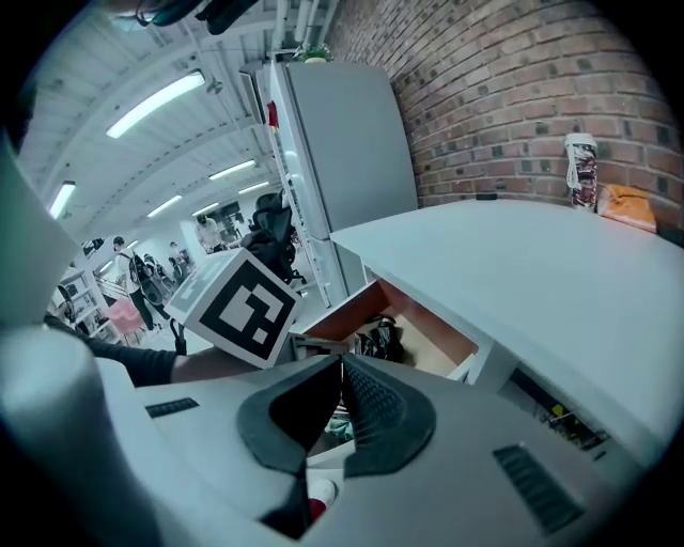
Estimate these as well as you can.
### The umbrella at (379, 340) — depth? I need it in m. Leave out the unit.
0.310

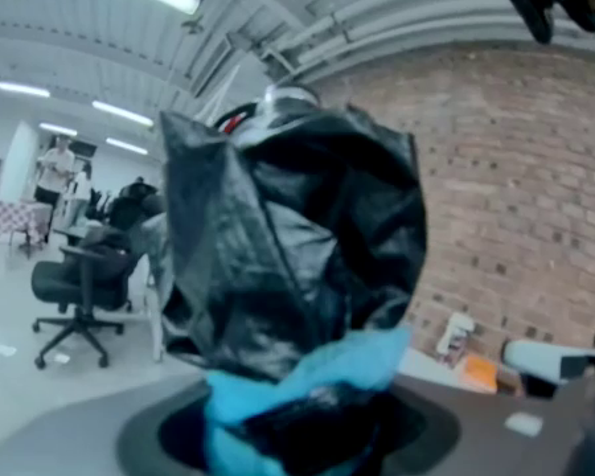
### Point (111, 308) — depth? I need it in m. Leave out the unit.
0.815

